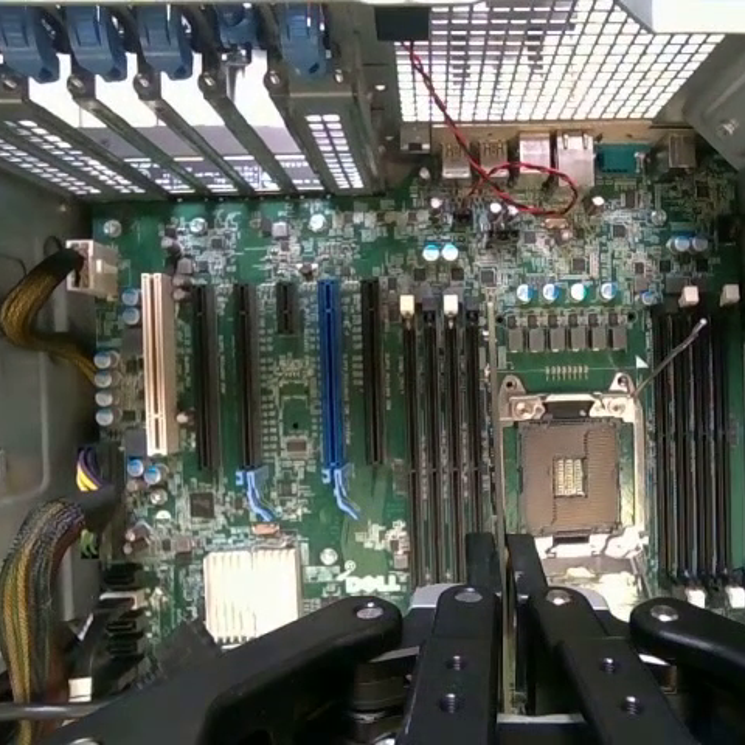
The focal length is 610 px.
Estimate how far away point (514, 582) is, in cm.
13.0
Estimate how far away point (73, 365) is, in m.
0.29
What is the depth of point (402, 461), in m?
0.30
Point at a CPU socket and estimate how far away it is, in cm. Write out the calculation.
Pixel: (565, 474)
Opposite edges: (518, 497), (645, 493)
Size in pixels = √((645 - 518)² + (497 - 493)²) = 127 px
Physical size ≈ 6.5 cm
Distance from the camera = focal length · physical size / size in pixels = 610 · 6.5 / 127 = 31.2 cm
